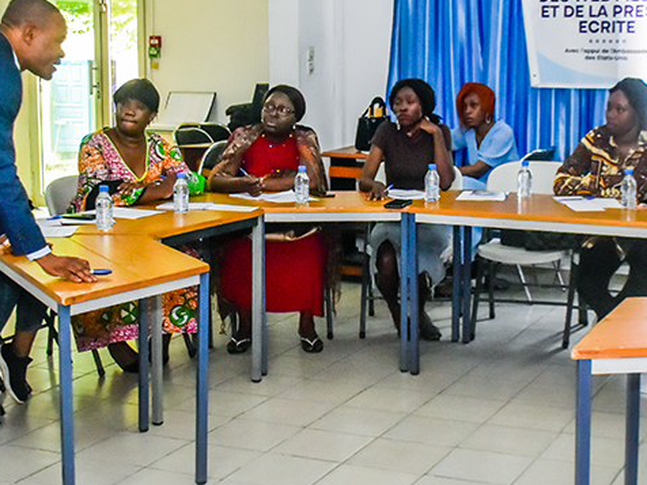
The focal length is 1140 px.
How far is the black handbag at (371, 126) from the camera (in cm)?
716.8
